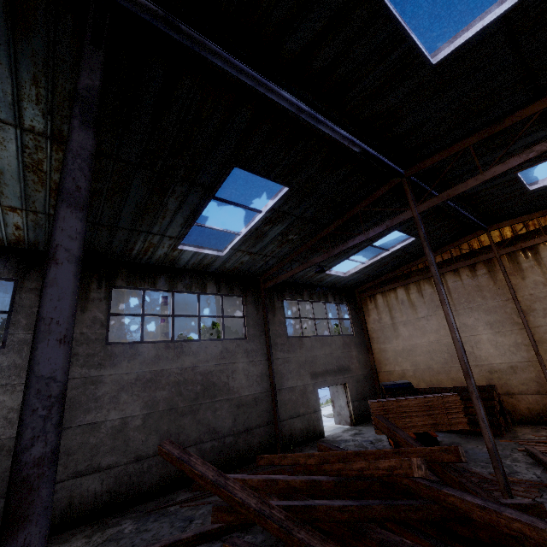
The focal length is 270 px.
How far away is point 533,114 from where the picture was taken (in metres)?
6.20

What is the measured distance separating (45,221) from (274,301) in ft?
31.6

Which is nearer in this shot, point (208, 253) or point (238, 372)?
point (208, 253)

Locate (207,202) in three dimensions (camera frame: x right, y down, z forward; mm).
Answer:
(-1981, -2109, 8180)

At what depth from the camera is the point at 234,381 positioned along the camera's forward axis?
1144cm

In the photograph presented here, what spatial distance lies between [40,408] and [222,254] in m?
9.47

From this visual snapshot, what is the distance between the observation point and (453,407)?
8406mm

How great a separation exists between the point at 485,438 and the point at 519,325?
8650 mm

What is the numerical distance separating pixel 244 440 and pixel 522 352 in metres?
12.4

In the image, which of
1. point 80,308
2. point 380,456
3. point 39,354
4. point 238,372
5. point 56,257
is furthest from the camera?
point 238,372

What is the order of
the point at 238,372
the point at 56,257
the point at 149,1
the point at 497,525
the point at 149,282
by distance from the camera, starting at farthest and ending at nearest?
the point at 238,372 → the point at 149,282 → the point at 149,1 → the point at 497,525 → the point at 56,257

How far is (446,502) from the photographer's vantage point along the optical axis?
4332 mm

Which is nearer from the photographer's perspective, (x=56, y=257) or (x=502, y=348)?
(x=56, y=257)

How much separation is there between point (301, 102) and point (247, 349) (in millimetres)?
9733

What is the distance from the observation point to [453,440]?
10703mm

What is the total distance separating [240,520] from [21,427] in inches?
153

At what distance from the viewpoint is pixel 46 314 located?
2160 millimetres

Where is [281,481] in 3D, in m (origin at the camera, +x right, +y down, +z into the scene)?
(0.17, 4.33, 5.69)

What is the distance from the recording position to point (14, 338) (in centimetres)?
785

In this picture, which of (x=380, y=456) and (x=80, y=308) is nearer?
(x=380, y=456)

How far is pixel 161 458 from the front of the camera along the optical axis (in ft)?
29.6

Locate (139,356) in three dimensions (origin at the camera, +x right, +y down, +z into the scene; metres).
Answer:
(-4.70, 2.93, 9.62)

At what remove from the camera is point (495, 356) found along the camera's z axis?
12.6 m
